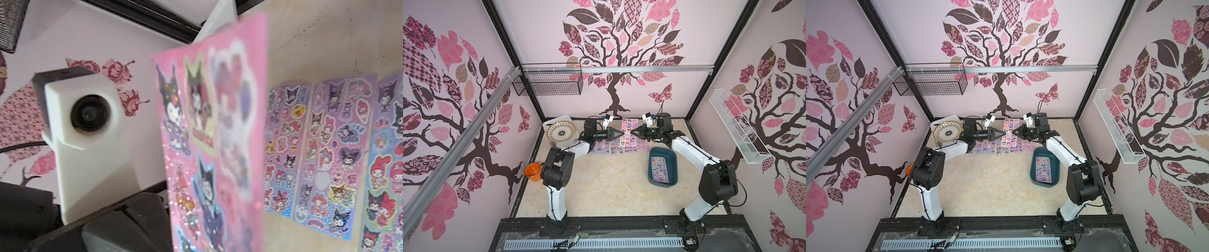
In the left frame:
When pixel x=329, y=23 and pixel x=127, y=171 are compared by distance to the camera, the closer is pixel x=127, y=171.
The camera sees pixel x=60, y=153 at a depth of 7 inches.
In this image, the depth of pixel x=340, y=102 is roughly 13 inches.
Pixel x=139, y=33 lies at roughly 31 inches from the camera.
Relative to the camera, pixel x=113, y=235 sits at a depth of 6 inches.
The depth of pixel x=116, y=240 is 6 inches.
